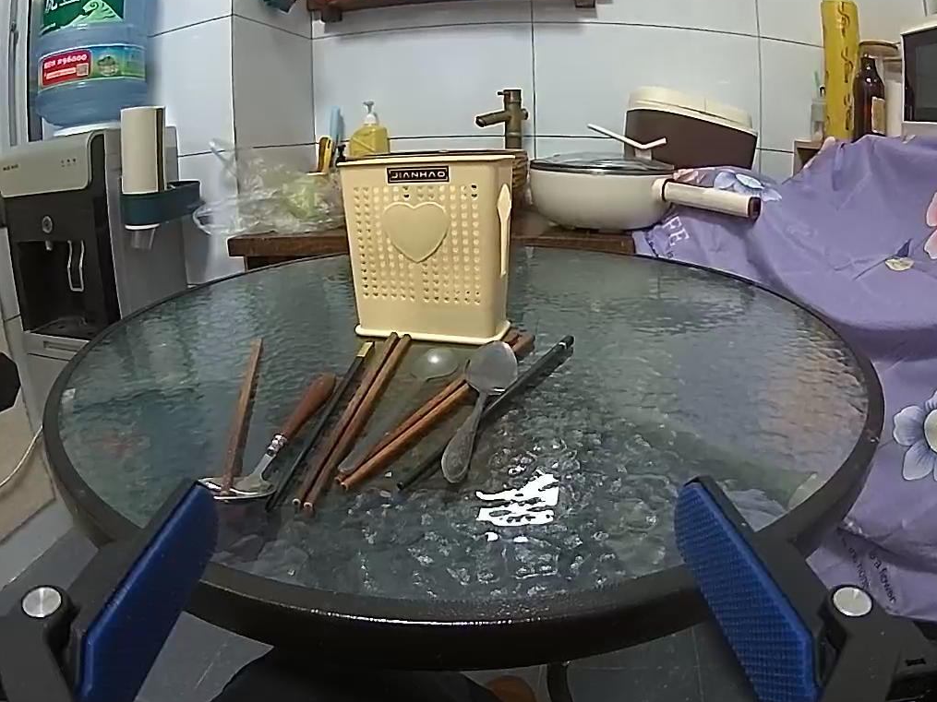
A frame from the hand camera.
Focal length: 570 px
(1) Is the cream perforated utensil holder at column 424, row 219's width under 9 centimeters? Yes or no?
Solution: No.
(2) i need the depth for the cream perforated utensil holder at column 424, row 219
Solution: 460 millimeters.
